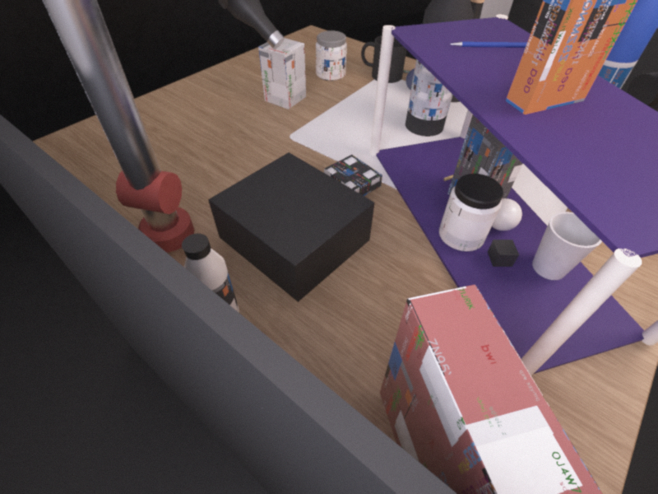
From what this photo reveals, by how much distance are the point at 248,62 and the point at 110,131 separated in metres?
0.729

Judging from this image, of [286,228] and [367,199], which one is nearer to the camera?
[286,228]

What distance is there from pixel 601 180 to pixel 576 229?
22.5 cm

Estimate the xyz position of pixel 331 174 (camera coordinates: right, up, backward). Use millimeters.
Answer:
(4, 135, -723)

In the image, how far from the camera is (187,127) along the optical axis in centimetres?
87.3

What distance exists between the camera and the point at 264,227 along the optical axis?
0.546 m

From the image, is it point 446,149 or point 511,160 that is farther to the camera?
point 446,149

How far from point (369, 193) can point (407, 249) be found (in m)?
0.148

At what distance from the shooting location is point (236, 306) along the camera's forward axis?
537mm

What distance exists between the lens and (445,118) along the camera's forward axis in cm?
84.3

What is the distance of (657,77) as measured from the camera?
0.714 m

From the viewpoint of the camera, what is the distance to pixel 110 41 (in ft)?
1.395

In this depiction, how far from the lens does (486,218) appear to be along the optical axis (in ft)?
1.856

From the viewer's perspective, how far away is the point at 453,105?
949 mm

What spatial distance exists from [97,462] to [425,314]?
1.264 meters

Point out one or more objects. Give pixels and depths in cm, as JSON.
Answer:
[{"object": "box", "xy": [355, 174], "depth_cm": 71.8}, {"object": "pen", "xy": [492, 44], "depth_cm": 57.7}, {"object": "jar", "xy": [470, 212], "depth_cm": 56.0}]

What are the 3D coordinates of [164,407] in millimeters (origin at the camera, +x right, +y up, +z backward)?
(-533, -517, -1243)

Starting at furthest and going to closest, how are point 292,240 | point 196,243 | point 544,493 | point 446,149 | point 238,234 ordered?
point 446,149, point 238,234, point 292,240, point 196,243, point 544,493
